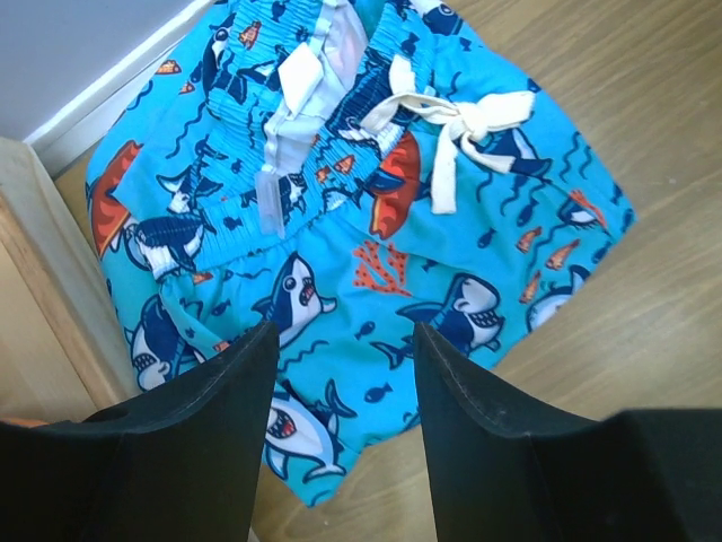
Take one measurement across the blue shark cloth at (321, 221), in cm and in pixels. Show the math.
Real size ≈ 29.7 cm
Edges: (155, 76), (489, 367)
Apparent size = √((489 - 155)² + (367 - 76)²) = 443 px
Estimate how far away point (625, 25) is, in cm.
27.2
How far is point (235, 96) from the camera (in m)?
0.268
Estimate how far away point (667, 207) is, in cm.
27.4
